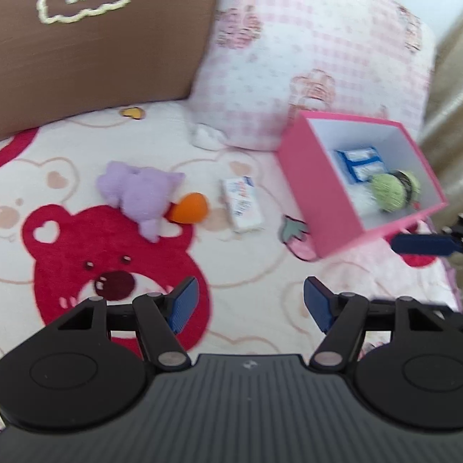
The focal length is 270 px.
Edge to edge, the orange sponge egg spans 5 cm.
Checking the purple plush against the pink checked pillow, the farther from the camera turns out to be the pink checked pillow.
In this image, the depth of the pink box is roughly 38 cm.
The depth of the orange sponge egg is 35 cm.
